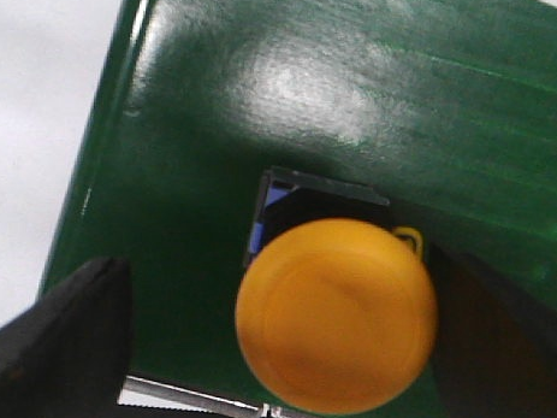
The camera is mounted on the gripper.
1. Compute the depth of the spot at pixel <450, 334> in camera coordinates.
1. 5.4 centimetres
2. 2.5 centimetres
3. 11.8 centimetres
3
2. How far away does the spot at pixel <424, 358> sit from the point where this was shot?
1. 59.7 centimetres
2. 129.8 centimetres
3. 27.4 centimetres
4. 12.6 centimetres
4
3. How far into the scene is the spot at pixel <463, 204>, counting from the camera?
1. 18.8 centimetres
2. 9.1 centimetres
1
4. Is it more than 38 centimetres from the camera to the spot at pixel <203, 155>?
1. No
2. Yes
1
